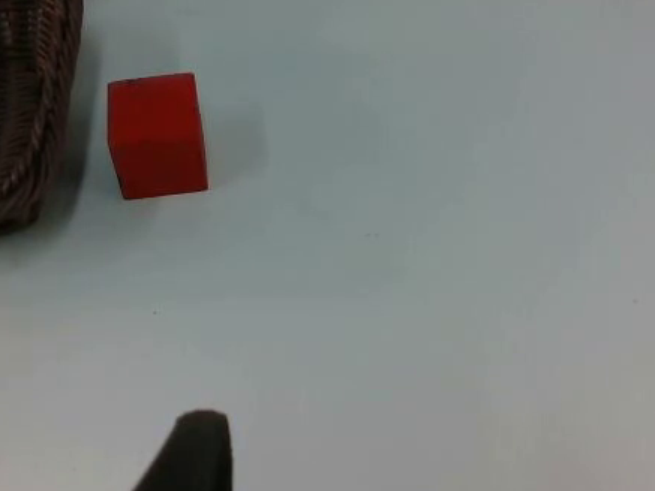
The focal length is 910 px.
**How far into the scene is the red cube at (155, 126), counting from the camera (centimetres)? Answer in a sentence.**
The range from the camera to the red cube at (155, 126) is 48.4 cm.

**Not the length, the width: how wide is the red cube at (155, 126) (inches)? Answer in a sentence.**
A grasp on the red cube at (155, 126) requires a jaw opening of about 2.0 in.

